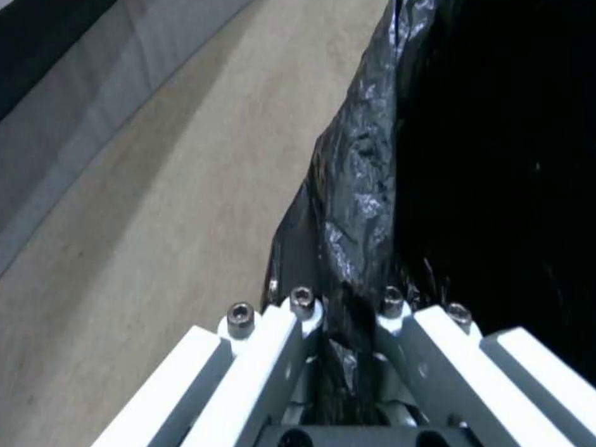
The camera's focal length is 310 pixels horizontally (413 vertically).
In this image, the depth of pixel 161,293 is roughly 45.7cm.
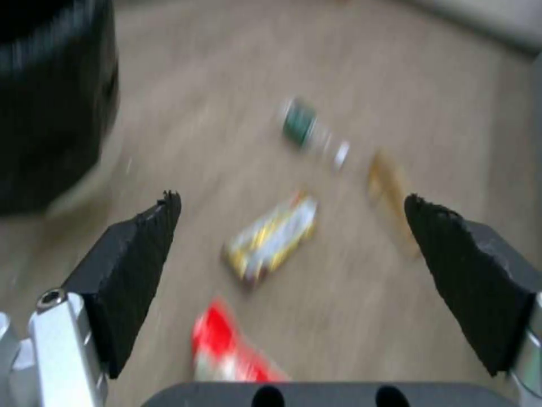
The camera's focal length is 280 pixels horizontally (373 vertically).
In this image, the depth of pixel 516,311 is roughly 7.2cm.
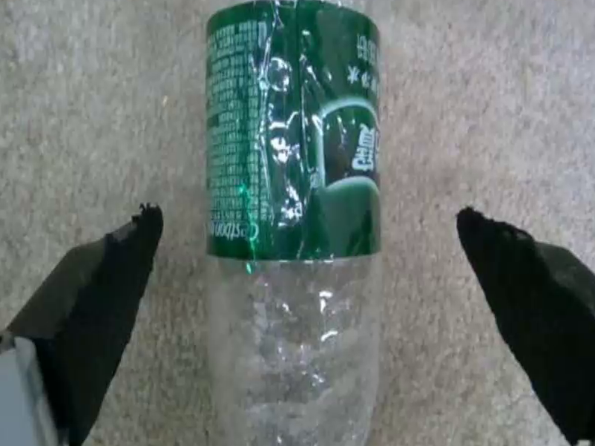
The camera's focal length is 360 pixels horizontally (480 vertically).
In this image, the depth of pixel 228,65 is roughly 10.8cm.
